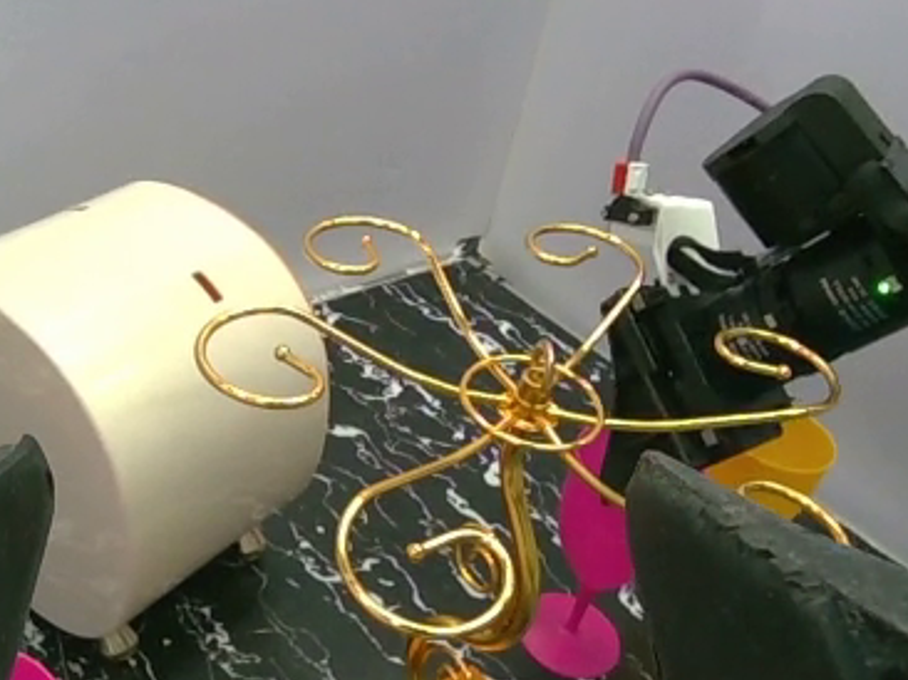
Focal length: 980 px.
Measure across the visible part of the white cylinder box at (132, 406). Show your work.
True span ≈ 22.2 cm
Edges: (5, 236), (232, 540)
Span in pixels = sqrt((232 - 5)^2 + (540 - 236)^2) = 379 px
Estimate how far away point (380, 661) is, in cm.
65.3
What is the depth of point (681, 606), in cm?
12.5
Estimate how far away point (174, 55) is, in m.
0.788
